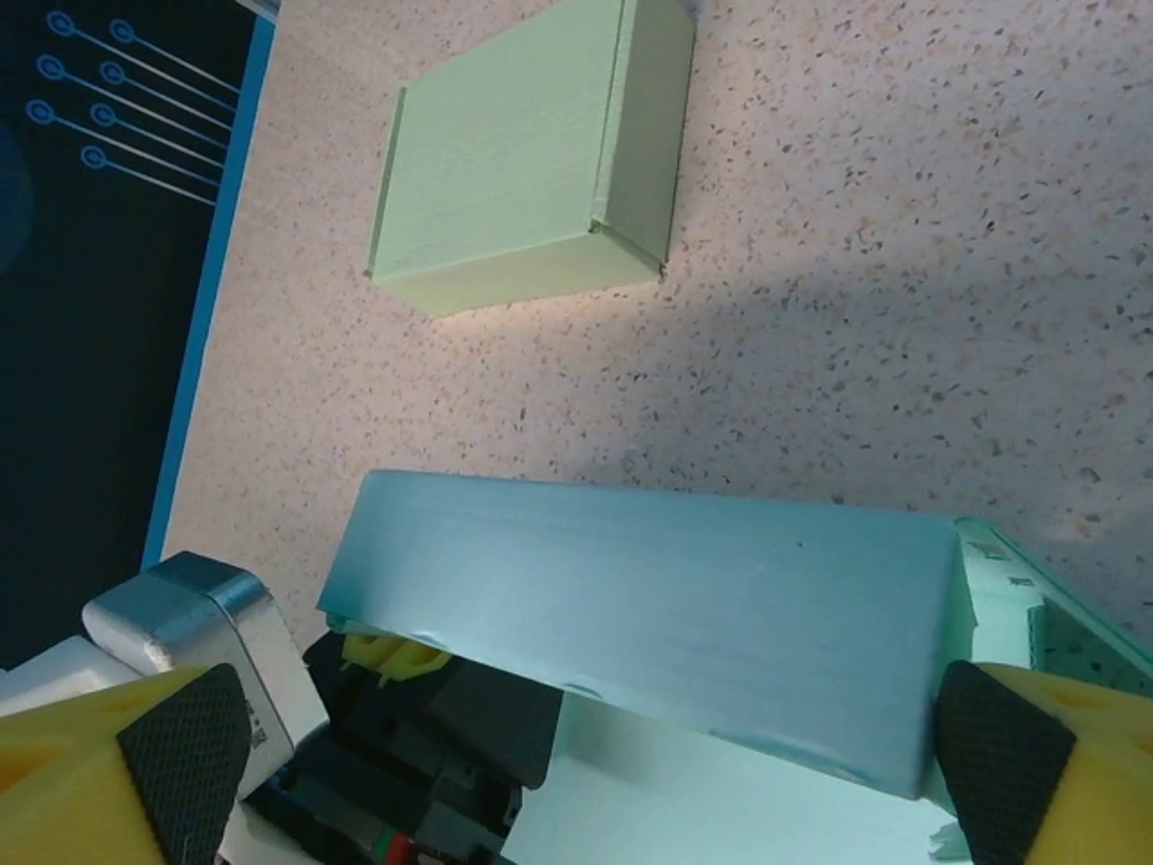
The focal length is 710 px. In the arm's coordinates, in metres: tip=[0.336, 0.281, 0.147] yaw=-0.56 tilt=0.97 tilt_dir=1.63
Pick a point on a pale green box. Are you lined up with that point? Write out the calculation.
Pale green box: at (530, 181)
Where the gripper would land if it went straight down: (688, 691)
Gap right in the picture ≈ -0.104 m
Gap up in the picture ≈ 0.179 m
Picture right, in the arm's axes = (cos(yaw), sin(yaw)) = (cos(-0.56), sin(-0.56)) = (0.847, -0.531)
Picture up, in the arm's axes = (-sin(yaw), cos(yaw)) = (0.531, 0.847)
Move = gap right * picture right + gap up * picture up = -0.104 * (0.847, -0.531) + 0.179 * (0.531, 0.847) = (0.007, 0.207) m
Goal = tip + move = (0.336, 0.281) + (0.007, 0.207) = (0.343, 0.488) m
Length of the move = sqrt(0.007^2 + 0.207^2) = 0.207 m
Lined up (within 0.02 m)? 0.207 >= 0.02, so no
